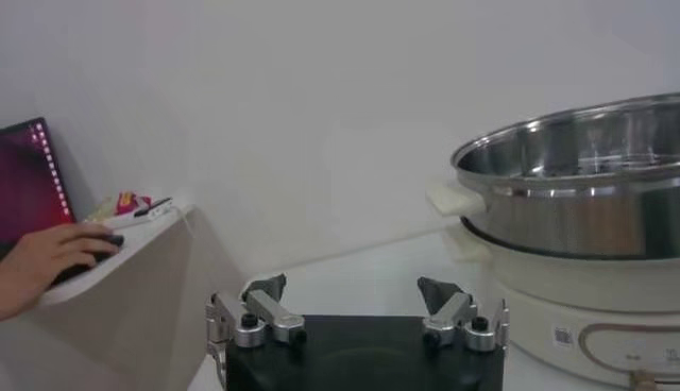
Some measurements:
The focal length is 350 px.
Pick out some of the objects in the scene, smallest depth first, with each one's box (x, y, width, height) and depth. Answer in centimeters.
- stainless steel steamer pot: [429, 94, 251, 166], 26.6 cm
- white electric cooker: [447, 225, 233, 165], 31.7 cm
- white electric cooker: [188, 232, 431, 159], 63.2 cm
- red snack packet: [116, 191, 35, 25], 71.3 cm
- laptop: [0, 118, 75, 125], 73.7 cm

